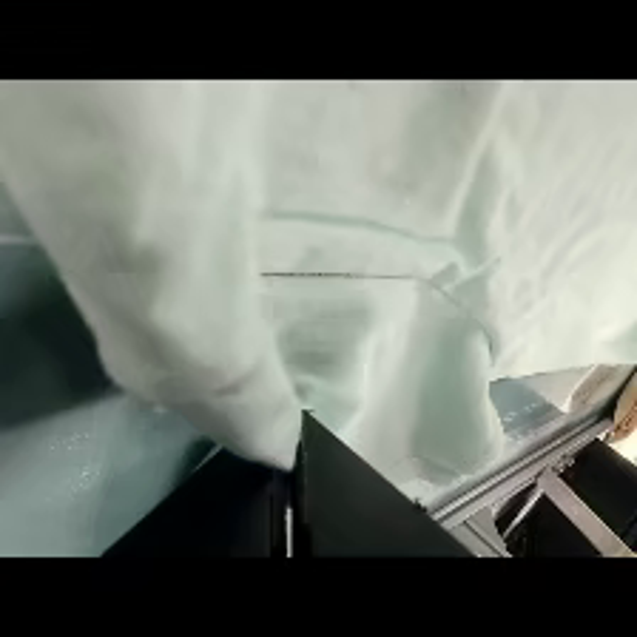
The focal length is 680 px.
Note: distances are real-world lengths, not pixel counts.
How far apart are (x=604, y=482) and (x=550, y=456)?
0.085m

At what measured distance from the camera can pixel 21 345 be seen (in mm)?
126

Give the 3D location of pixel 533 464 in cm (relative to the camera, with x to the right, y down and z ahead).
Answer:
(19.0, 10.9, 54.8)

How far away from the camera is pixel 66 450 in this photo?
0.151 meters

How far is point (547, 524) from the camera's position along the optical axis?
615 millimetres

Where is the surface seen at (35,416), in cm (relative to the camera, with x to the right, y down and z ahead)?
(-5.3, 1.8, 13.8)

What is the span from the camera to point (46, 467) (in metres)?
0.150

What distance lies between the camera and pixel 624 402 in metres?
0.670

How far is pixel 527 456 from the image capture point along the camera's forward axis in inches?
21.08

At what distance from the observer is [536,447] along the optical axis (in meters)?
0.542

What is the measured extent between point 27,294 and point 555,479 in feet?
1.873

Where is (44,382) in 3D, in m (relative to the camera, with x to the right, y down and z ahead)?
(-0.050, 0.010, 0.134)

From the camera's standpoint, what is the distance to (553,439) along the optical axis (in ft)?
1.847

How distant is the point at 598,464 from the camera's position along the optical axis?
628 mm
